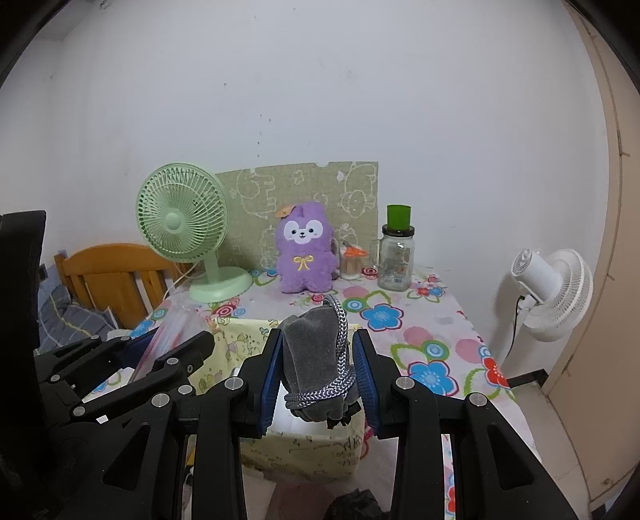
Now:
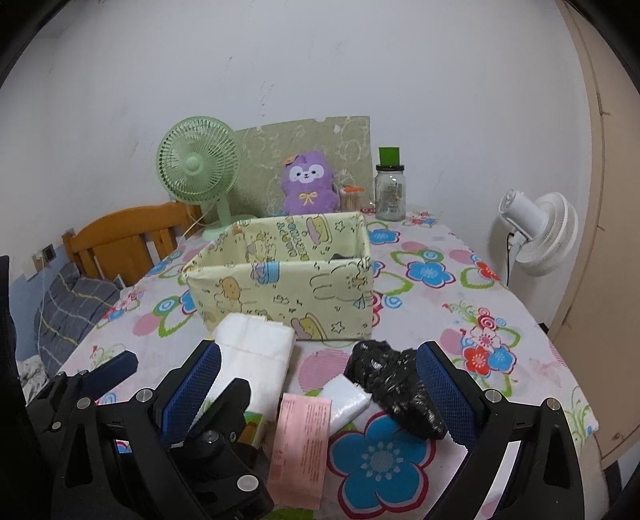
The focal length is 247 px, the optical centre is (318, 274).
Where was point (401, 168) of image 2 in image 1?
[411, 233]
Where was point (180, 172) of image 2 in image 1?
[161, 227]
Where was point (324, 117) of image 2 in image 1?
[326, 161]
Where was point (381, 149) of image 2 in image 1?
[390, 207]
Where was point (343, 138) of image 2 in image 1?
[346, 187]
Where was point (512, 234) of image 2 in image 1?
[523, 298]
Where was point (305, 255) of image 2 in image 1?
hidden
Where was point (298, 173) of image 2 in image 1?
[294, 230]
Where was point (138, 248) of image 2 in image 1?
[127, 283]
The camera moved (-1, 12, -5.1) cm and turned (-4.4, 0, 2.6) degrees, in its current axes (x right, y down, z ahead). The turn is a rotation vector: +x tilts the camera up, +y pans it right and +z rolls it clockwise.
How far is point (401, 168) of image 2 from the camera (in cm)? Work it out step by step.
In image 1: (411, 233)
Lens distortion: too large to triangulate
Estimated depth ≈ 52.4 cm
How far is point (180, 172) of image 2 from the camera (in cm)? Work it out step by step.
In image 1: (161, 227)
Lens distortion: too large to triangulate
Estimated depth ≈ 45.9 cm
